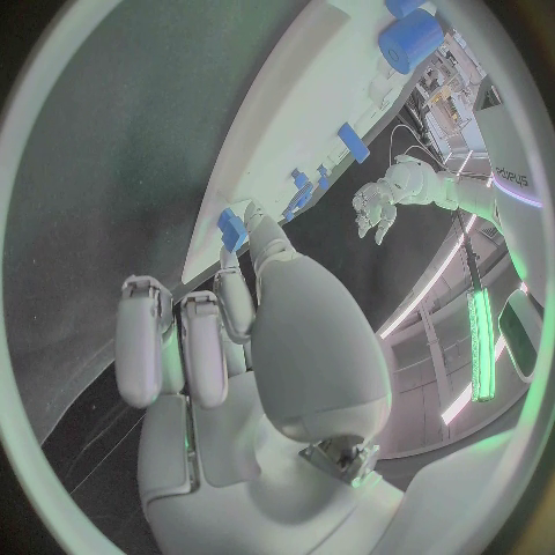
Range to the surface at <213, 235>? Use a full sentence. Seen from the camera, the surface at <213, 235> lies at a depth of 5.6 in.
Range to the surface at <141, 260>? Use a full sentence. Seen from the camera, the surface at <141, 260> lies at a depth of 3.3 in.
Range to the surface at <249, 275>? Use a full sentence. Seen from the camera, the surface at <249, 275> lies at a depth of 34.0 in.
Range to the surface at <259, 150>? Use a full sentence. Seen from the camera, the surface at <259, 150> lies at a depth of 2.8 in.
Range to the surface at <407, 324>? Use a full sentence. Seen from the camera, the surface at <407, 324> lies at a depth of 92.3 in.
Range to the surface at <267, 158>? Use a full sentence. Seen from the camera, the surface at <267, 158> lies at a depth of 3.3 in.
